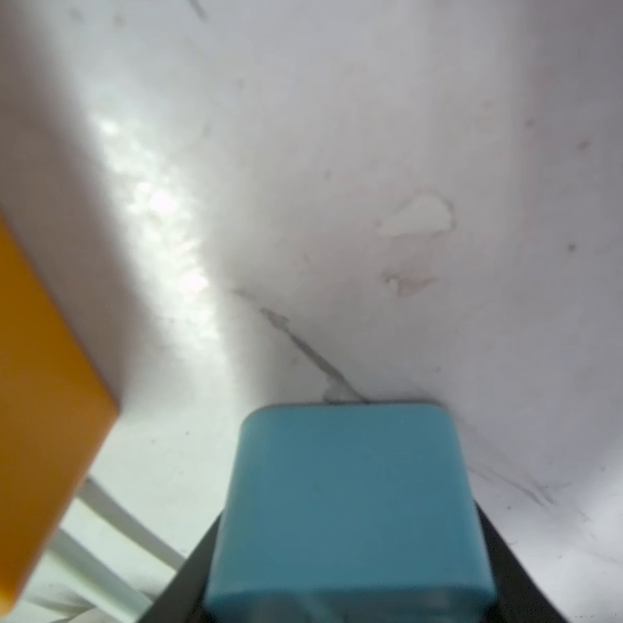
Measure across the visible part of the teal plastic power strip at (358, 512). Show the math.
True size ≈ 4.6 cm
Edges: (222, 512), (477, 512)
Size in the image = 477 - 222 = 255 px
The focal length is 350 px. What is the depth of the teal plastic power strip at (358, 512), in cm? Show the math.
Distance = focal length · true size / size in the image = 350 · 4.6 / 255 = 6.3 cm
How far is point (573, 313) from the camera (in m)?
0.064
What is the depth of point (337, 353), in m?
0.066
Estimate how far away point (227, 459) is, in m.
0.085
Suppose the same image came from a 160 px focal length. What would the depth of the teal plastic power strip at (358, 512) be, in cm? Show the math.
Distance = focal length · true size / size in the image = 160 · 4.6 / 255 = 2.9 cm
